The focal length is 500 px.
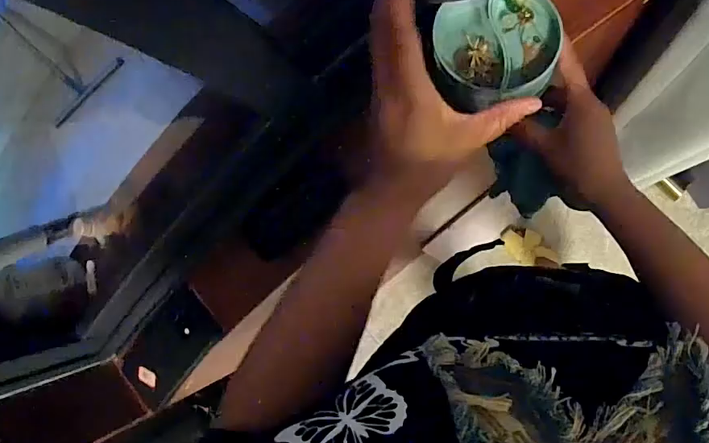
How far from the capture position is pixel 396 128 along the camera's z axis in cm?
32.0

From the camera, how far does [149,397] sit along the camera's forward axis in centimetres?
55.6

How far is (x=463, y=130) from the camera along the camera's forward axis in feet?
1.060

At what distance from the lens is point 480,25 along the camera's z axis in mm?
371

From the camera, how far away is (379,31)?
0.309 metres

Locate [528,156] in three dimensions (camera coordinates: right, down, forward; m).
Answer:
(0.153, -0.059, 0.420)

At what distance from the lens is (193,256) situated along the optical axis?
0.504 meters

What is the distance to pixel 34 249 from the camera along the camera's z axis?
0.491m

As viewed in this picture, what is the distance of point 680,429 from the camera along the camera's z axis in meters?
0.162

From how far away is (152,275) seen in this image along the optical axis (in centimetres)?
50.5
